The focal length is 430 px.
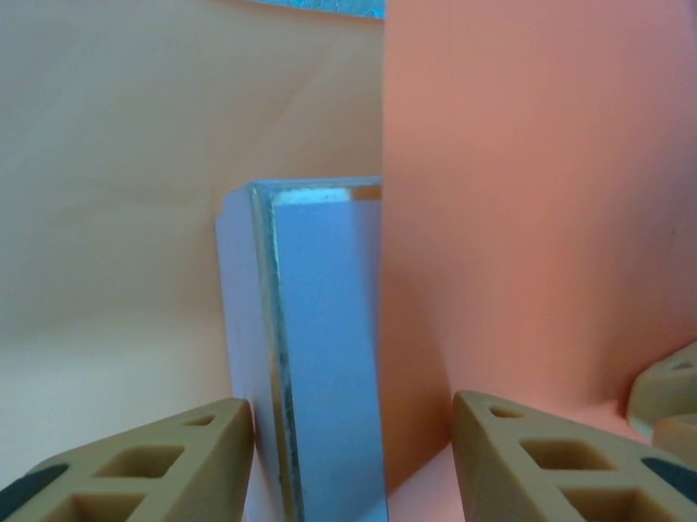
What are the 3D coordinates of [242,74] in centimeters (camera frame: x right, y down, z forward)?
(-3.3, -6.0, 13.8)

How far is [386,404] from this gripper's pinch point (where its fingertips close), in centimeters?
1.5

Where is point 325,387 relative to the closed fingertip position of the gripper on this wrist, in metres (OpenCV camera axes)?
(-0.004, -0.011, -0.017)

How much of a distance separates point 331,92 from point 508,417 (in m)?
0.12

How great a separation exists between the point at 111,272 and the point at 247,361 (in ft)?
0.19

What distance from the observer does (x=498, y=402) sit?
8.3 centimetres

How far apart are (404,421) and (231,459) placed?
34 mm

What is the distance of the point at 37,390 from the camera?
0.12 meters

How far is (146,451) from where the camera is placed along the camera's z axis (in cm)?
7.2

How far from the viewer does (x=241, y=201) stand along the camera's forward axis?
0.08 metres

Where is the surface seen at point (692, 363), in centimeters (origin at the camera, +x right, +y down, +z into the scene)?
(9.7, 2.9, 11.7)

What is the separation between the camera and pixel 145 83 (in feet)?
0.41

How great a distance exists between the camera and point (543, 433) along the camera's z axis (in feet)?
0.23

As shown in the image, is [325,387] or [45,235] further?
[45,235]

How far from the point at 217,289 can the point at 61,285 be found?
43 millimetres

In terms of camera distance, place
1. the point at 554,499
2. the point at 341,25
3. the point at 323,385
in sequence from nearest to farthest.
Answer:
the point at 554,499 → the point at 323,385 → the point at 341,25

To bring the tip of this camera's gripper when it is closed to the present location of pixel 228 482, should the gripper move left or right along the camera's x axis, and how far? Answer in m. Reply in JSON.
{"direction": "left", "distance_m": 0.022}

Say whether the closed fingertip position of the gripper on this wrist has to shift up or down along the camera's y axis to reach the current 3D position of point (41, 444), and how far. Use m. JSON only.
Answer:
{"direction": "down", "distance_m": 0.019}

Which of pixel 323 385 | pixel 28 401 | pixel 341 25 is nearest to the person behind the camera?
pixel 323 385

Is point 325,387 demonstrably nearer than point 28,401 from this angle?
Yes

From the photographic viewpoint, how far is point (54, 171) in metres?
0.12

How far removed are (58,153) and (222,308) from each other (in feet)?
0.21

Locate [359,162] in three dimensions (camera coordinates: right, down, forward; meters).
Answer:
(0.006, -0.035, 0.156)

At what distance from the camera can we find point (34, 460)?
0.12 m

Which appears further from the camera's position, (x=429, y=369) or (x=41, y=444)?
(x=41, y=444)

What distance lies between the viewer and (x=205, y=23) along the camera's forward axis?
133 millimetres

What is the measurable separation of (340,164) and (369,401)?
9.6 cm
